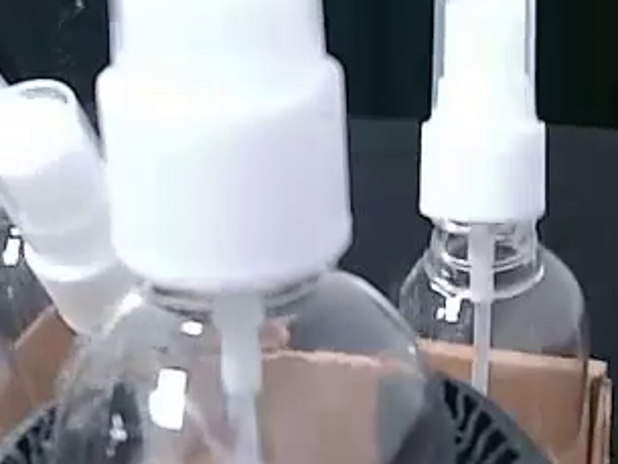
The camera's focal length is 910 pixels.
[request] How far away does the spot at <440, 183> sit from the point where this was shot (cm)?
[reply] 16.0 cm from the camera.
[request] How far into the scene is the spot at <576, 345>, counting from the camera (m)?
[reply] 0.180 m.
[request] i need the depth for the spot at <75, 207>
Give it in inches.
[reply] It's about 5.3 in away.
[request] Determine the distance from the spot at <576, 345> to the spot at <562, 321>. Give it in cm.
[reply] Close to 0.9 cm.
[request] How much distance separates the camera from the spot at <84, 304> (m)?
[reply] Close to 0.142 m.
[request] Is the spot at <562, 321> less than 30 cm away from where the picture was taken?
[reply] yep
